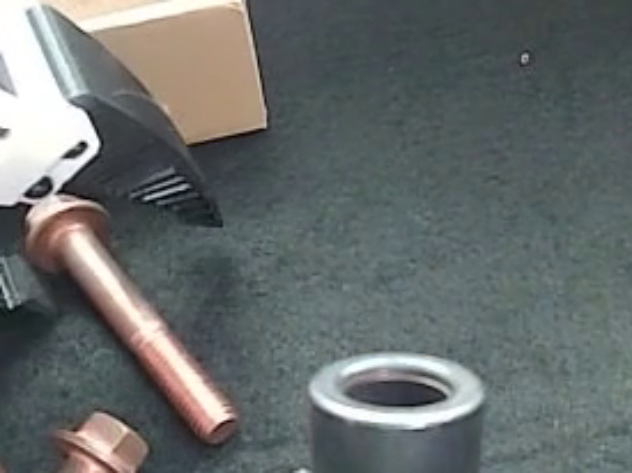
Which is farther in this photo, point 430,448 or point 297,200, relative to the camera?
point 297,200

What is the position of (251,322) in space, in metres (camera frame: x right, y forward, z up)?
(-0.015, 0.253, -0.021)

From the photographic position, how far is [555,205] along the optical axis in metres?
0.268

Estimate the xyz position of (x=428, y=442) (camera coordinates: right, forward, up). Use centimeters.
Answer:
(1.2, 11.0, -2.2)

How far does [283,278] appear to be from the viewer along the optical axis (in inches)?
10.29

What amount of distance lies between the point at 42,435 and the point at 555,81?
170 mm

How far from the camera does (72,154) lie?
197 millimetres

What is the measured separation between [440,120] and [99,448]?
0.136 m

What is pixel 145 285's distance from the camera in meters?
0.265

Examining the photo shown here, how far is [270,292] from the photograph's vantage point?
0.259 meters

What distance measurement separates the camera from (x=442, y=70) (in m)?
0.311

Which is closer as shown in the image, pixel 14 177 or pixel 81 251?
pixel 14 177

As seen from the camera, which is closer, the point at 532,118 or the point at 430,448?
the point at 430,448

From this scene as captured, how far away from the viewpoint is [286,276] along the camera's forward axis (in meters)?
0.262

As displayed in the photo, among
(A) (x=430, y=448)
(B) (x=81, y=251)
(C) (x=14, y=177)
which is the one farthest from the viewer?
(B) (x=81, y=251)

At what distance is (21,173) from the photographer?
19.3cm

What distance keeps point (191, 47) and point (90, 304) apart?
0.224ft

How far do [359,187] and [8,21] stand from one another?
0.372 ft

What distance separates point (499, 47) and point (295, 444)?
0.484 ft

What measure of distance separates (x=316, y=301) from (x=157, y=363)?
42 millimetres

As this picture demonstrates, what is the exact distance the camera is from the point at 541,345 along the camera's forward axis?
238 millimetres

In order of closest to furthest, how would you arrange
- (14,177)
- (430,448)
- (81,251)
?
(430,448)
(14,177)
(81,251)

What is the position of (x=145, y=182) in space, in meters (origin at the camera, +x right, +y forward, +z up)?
(-0.036, 0.227, 0.011)
